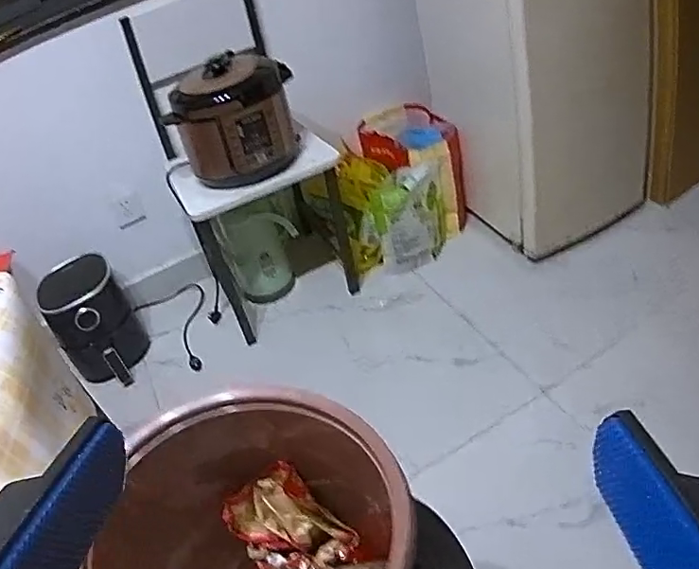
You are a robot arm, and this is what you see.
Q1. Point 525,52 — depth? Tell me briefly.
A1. Approximately 1.18m.

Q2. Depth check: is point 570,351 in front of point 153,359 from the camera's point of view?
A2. yes

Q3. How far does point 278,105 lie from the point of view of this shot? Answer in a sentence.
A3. It's 1.27m away.

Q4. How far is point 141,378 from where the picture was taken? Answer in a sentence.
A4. I'd say 1.54m.

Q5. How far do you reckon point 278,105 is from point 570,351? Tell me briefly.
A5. About 0.89m, straight-line.

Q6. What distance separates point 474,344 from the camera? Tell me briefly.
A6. Somewhere near 1.40m.

